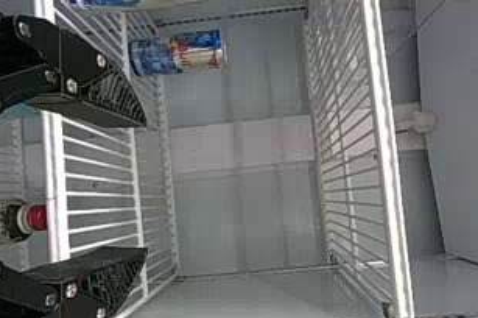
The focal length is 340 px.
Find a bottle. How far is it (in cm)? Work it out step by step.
Position in the image: (8, 219)
Opposite edges: (10, 200), (10, 243)
Size in pixels = 243 − 200 = 43 px
Real size ≈ 6.2 cm
Distance = focal length × real size / size in pixels = 340 × 6.2 / 43 = 49.0 cm
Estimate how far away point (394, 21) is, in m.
0.61
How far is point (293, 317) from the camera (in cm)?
36.4
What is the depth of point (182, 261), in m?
0.63
